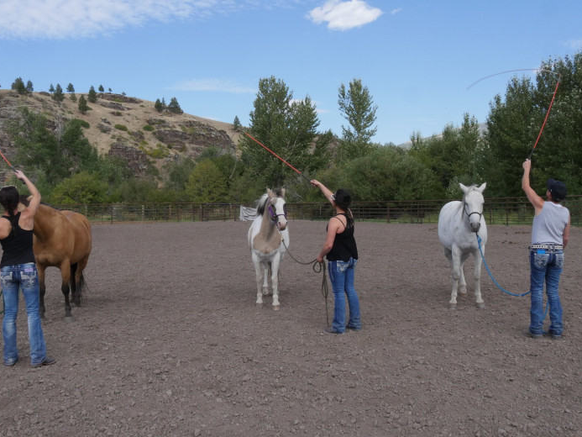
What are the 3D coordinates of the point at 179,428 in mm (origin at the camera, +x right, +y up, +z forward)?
(-762, -1429, 2828)

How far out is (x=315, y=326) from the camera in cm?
509

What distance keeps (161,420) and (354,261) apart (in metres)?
2.64

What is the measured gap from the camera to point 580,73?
73.9ft

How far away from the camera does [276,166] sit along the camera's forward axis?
39777 millimetres

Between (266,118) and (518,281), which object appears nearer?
(518,281)

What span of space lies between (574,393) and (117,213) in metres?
29.5

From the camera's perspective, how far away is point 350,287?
15.8ft

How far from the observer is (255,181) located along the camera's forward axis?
4105 cm

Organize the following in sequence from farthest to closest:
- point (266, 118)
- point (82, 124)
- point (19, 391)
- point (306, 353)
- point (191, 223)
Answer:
point (82, 124), point (266, 118), point (191, 223), point (306, 353), point (19, 391)

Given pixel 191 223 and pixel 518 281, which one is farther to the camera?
pixel 191 223

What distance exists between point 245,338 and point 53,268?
729 cm

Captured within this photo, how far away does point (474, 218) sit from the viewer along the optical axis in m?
5.44

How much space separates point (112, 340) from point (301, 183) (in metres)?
32.8

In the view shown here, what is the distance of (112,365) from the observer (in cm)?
392

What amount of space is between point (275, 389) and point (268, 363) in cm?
55

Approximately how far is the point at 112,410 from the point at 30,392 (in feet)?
2.73

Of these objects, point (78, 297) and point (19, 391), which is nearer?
point (19, 391)

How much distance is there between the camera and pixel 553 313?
4.47 m

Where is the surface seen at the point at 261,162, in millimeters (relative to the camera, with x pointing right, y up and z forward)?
(-2888, 5487, 40741)

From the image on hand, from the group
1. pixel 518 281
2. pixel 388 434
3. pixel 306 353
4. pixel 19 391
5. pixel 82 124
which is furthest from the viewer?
pixel 82 124

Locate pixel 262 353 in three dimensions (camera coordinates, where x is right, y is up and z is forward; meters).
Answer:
(-0.29, -1.37, 4.21)

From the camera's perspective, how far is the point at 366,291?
277 inches
